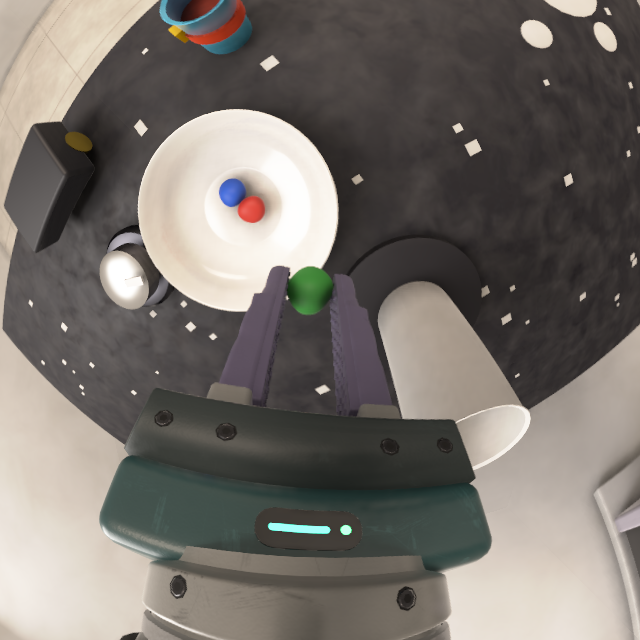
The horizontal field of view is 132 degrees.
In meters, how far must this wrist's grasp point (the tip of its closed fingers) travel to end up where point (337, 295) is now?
0.032

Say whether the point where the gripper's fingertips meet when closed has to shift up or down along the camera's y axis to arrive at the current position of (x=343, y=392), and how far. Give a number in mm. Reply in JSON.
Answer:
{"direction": "down", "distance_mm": 47}

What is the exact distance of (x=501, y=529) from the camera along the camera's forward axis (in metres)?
0.458

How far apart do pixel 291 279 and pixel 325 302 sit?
0.023m

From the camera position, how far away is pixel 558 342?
14.46 inches

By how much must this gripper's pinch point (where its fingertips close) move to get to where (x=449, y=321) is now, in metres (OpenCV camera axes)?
(0.118, 0.024, 0.056)

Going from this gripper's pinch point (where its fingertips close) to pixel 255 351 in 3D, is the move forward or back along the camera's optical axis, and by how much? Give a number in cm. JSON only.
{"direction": "back", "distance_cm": 7.4}

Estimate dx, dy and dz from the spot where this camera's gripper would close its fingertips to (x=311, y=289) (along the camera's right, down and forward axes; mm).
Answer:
(1, 7, -22)

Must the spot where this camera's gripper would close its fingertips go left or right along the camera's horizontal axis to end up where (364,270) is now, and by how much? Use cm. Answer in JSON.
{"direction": "right", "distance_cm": 5.3}

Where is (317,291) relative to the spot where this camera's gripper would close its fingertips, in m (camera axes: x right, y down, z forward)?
(0.004, 0.008, -0.021)

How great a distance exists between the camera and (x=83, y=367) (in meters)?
0.408

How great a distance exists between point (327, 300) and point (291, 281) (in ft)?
0.074

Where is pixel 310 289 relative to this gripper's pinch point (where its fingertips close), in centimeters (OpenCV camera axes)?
(0.1, 0.7, -2.2)

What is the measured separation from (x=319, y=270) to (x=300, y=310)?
0.025 metres

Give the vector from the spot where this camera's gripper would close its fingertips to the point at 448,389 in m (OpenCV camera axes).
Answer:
(0.092, 0.069, 0.002)

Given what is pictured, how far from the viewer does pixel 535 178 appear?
23.0 cm

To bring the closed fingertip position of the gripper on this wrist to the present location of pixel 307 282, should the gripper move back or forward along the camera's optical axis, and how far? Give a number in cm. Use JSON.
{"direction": "back", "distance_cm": 2.2}

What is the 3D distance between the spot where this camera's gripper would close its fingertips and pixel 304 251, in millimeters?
113

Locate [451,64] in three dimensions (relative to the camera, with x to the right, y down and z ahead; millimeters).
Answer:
(133, -258, 172)

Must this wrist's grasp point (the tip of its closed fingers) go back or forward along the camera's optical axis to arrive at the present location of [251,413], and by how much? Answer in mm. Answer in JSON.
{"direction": "back", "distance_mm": 107}
